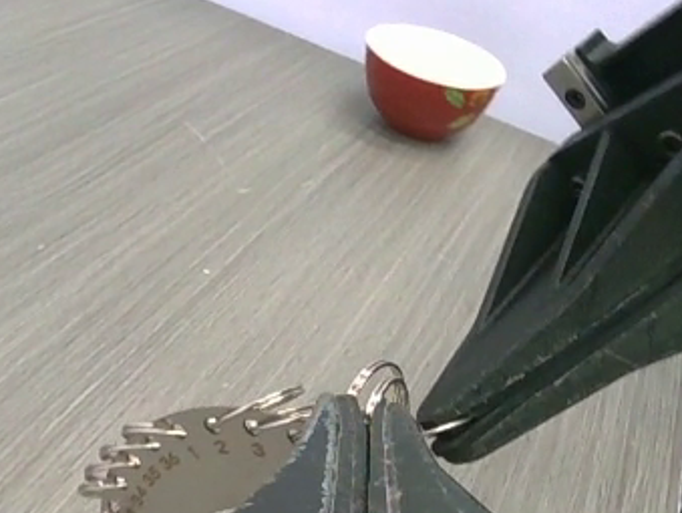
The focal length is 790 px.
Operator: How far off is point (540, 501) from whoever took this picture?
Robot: It's 0.370 metres away.
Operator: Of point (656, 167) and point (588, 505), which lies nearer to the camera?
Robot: Point (656, 167) is in front.
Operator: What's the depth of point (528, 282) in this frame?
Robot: Somewhere near 0.183 metres.
